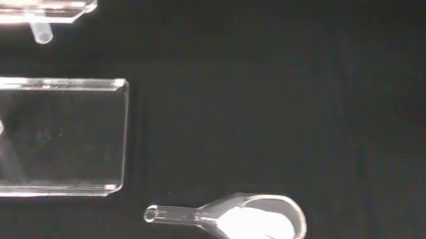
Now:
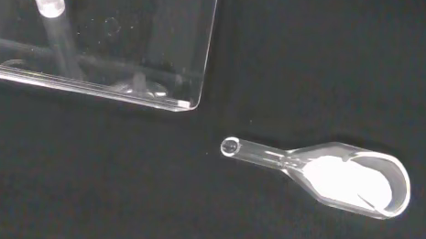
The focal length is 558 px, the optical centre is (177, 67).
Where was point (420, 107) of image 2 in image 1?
[303, 155]
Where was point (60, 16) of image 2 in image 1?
[0, 136]
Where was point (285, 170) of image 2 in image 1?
[200, 225]
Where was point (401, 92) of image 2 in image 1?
[287, 145]
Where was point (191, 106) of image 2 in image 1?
[116, 187]
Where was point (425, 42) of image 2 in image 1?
[299, 104]
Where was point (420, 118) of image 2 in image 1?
[305, 163]
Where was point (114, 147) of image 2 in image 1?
[56, 234]
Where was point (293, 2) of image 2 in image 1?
[190, 92]
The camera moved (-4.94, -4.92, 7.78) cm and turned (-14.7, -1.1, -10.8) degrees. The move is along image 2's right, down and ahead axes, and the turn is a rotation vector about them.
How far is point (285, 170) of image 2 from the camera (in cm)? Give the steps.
Match in image 1: (200, 225)
Lens distortion: small
Corrected for the turn = (200, 225) rotated by (14.7, 1.1, 10.8) degrees = (194, 81)
Shift in x = 194 - 285 = -91 px
Pixels from centre = 194 - 177 = 17 px
Depth = (focal length * move right - pixels from centre * move ahead) / shift = (558 * (-4.94) - 17 * 7.78) / (-91) = (-2756.52 - 132.26) / (-91) = -2888.78 / (-91) = 31.7 cm
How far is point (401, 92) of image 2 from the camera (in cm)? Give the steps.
Match in image 1: (287, 145)
Lens distortion: small
Corrected for the turn = (287, 145) rotated by (14.7, 1.1, 10.8) degrees = (294, 22)
Shift in x = 294 - 401 = -107 px
Pixels from centre = 294 - 177 = 117 px
Depth = (focal length * move right - pixels from centre * move ahead) / shift = (558 * (-4.94) - 117 * 7.78) / (-107) = (-2756.52 - 910.26) / (-107) = -3666.78 / (-107) = 34.3 cm
